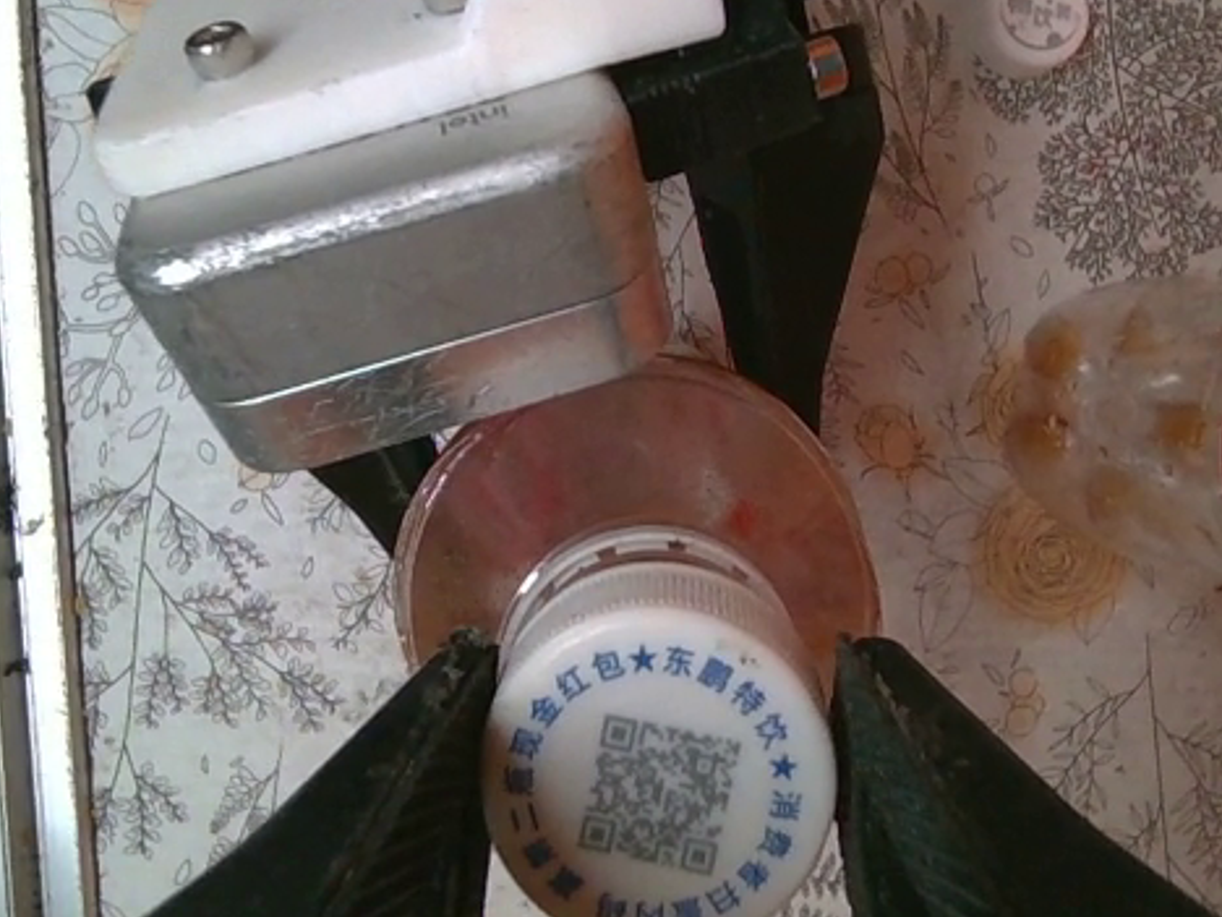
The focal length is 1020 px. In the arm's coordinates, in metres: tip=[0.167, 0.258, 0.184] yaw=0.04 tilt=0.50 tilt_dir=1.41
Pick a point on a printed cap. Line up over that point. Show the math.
Printed cap: at (648, 785)
Going straight down, the gripper lands at: (667, 692)
Error right in the image ≈ -0.003 m
Error up in the image ≈ -0.005 m
Image right, in the arm's axes = (cos(yaw), sin(yaw)) = (cos(0.04), sin(0.04)) = (0.999, 0.040)
Image up, in the arm's axes = (-sin(yaw), cos(yaw)) = (-0.040, 0.999)
Move = error right × image right + error up × image up = -0.003 × (0.999, 0.040) + (-0.005) × (-0.040, 0.999) = (-0.003, -0.005) m
Target = tip + move = (0.167, 0.258) + (-0.003, -0.005) = (0.164, 0.253) m
Distance to move = √((-0.003)² + (-0.005)²) = 0.006 m
Lined up before the move (within 0.02 m)? 0.006 < 0.02, so yes
